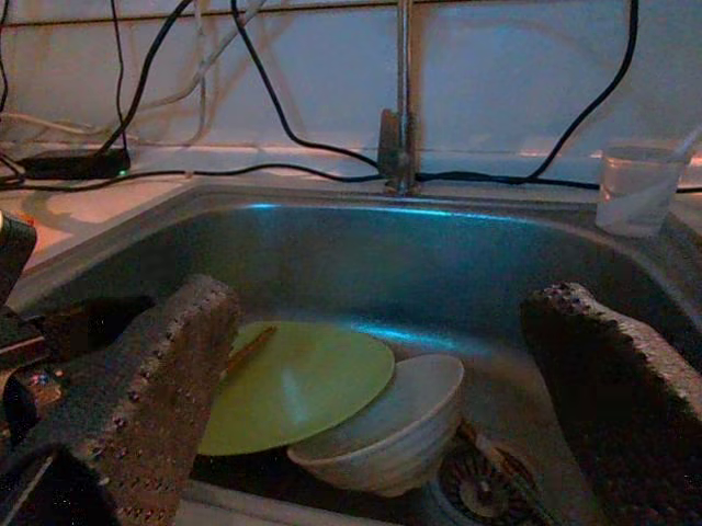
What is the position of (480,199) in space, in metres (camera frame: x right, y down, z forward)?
(0.138, -0.062, 0.469)

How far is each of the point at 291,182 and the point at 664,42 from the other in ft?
1.356

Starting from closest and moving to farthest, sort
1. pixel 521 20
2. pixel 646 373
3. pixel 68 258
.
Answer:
1. pixel 646 373
2. pixel 68 258
3. pixel 521 20

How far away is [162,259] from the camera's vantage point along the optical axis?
17.89 inches

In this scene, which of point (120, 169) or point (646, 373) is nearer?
point (646, 373)

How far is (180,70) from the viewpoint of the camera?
0.557 meters

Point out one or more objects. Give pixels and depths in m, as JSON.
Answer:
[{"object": "thin wooden stick", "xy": [247, 349], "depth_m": 0.502}, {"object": "drain", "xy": [483, 487], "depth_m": 0.388}]

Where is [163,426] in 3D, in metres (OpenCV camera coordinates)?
(-0.029, 0.026, 0.068)

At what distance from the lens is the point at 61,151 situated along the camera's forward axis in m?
0.644

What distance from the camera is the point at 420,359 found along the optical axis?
1.374 feet

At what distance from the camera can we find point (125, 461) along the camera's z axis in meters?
0.058

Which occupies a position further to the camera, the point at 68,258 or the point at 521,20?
the point at 521,20

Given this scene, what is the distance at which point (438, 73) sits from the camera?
49.2cm

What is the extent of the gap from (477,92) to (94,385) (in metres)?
0.507

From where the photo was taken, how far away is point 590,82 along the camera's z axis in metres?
0.453

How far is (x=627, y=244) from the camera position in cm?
37.7

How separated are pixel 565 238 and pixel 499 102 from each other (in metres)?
0.177

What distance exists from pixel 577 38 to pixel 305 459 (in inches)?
18.43
